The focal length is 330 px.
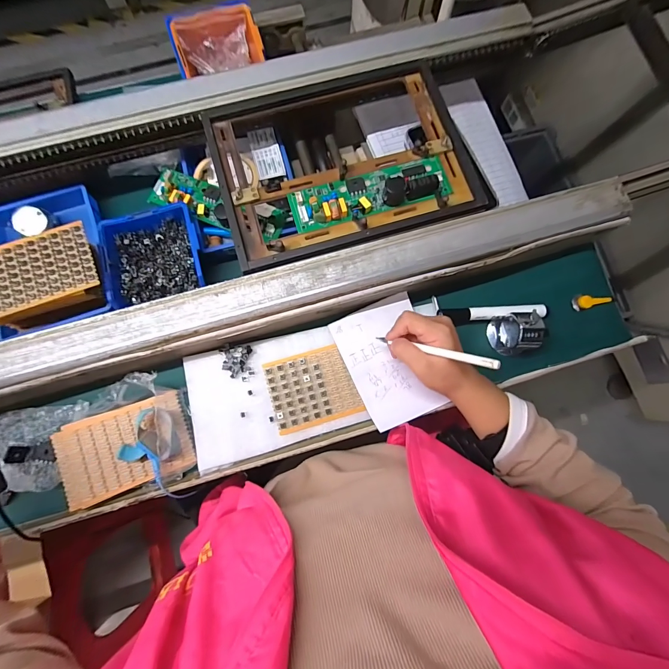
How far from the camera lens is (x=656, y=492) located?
1221 millimetres

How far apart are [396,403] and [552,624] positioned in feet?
0.795

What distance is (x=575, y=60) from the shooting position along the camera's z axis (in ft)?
3.145

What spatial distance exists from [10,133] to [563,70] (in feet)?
4.420

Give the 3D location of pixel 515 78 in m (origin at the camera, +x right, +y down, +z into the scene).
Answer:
(0.611, -0.865, 1.136)

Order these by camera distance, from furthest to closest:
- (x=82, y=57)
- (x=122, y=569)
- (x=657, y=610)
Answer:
(x=82, y=57), (x=122, y=569), (x=657, y=610)

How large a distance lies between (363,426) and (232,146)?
0.384 m

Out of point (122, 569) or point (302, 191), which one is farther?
point (122, 569)

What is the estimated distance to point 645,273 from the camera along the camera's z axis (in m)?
1.333

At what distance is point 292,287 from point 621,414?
141.2 cm

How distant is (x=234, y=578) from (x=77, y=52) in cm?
235.9

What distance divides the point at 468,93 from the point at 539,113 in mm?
772

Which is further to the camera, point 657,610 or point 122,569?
point 122,569

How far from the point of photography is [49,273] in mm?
400

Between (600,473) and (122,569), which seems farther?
(122,569)

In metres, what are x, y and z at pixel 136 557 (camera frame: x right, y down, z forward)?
(-0.633, 0.713, 1.056)

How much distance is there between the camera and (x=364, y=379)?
40.1 cm

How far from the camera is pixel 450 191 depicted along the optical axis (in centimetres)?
40.8

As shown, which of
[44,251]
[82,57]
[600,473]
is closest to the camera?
[600,473]

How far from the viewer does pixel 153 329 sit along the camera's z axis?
0.353 m

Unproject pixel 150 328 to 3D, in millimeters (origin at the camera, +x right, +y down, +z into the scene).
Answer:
(-196, -6, 354)

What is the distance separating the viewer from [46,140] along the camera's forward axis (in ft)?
1.359

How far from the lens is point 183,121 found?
0.431 meters
